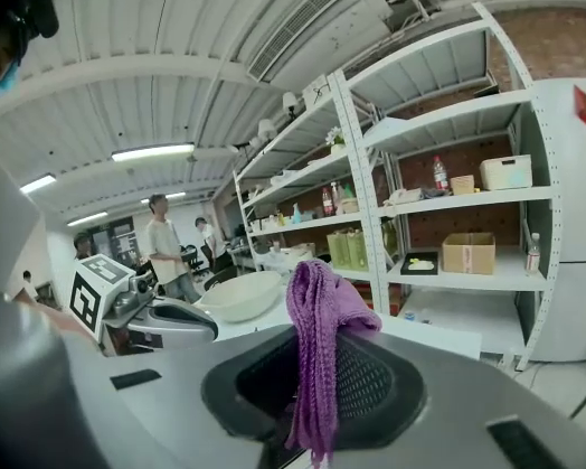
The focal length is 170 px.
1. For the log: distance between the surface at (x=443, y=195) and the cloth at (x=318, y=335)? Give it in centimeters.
I get 102.2 centimeters.
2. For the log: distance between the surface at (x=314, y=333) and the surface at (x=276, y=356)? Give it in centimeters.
I get 2.5 centimeters.
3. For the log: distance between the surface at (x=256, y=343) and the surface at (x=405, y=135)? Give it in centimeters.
I get 115.0 centimeters.
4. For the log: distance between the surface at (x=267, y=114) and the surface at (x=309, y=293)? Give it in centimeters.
I get 330.2 centimeters.
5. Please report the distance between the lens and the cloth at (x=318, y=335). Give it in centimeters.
Somewhere near 8.4 centimeters.
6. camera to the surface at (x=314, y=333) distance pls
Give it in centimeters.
The camera is 8.6 centimeters from the surface at (x=314, y=333).
